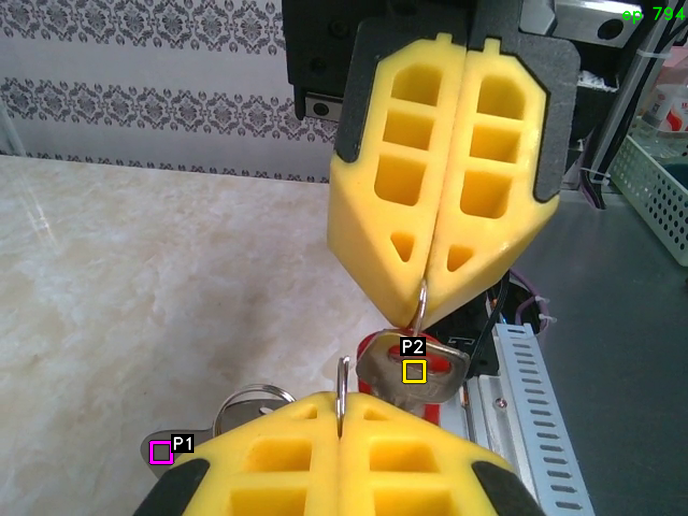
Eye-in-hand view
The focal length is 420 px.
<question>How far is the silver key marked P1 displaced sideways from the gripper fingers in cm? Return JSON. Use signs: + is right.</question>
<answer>{"right_cm": -14.1}</answer>
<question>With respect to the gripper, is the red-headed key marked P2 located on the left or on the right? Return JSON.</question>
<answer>{"value": "right"}</answer>
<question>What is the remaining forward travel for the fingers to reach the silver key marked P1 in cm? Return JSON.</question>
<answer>{"value_cm": 16.3}</answer>
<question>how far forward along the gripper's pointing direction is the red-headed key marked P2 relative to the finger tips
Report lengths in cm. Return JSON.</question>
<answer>{"value_cm": 0.5}</answer>
